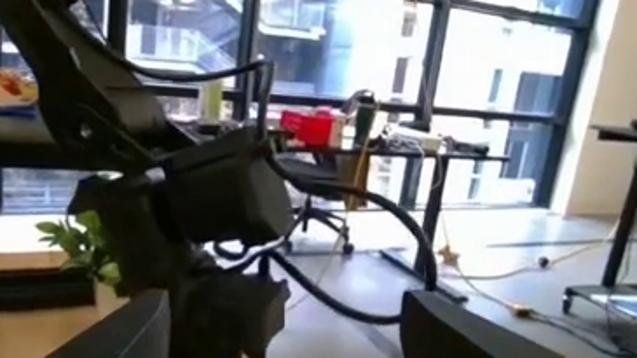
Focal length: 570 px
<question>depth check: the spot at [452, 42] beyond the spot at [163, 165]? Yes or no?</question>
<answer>yes</answer>
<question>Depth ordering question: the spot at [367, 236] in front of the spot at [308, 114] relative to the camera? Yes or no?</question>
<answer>no</answer>
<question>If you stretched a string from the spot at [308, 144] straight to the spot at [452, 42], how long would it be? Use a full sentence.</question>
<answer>The direct distance between the spot at [308, 144] and the spot at [452, 42] works out to 248 cm.</answer>
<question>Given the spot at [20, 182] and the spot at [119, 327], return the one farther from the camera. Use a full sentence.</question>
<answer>Depth comparison of the spot at [20, 182] and the spot at [119, 327]: the farther is the spot at [20, 182].</answer>
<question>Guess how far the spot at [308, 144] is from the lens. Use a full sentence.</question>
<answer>The distance between the lens and the spot at [308, 144] is 254 cm.</answer>
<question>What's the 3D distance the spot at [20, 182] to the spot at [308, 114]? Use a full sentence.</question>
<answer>The real-world distance between the spot at [20, 182] and the spot at [308, 114] is approximately 181 cm.</answer>
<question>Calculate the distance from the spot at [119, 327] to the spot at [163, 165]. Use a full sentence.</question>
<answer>The actual distance between the spot at [119, 327] and the spot at [163, 165] is close to 33 cm.</answer>
